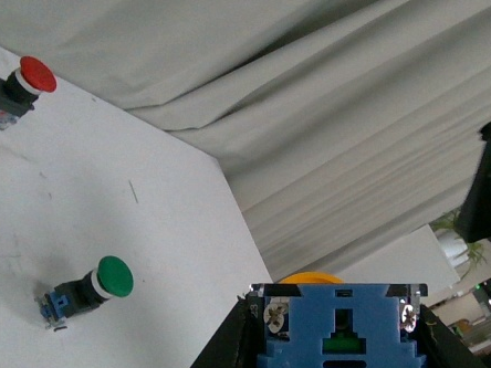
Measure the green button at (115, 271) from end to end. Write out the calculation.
Actual size: about 3.4 cm
Endpoints: (115, 256), (115, 295)
Size in the image = 295 - 256 = 39 px
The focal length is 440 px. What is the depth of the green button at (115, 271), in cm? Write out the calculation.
Depth = focal length * actual size / size in the image = 440 * 3.4 / 39 = 38.4 cm
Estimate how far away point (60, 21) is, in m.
0.49
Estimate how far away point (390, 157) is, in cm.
121.9
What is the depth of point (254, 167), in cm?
100.0
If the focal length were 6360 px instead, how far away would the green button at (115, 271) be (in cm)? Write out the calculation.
Depth = focal length * actual size / size in the image = 6360 * 3.4 / 39 = 554.5 cm
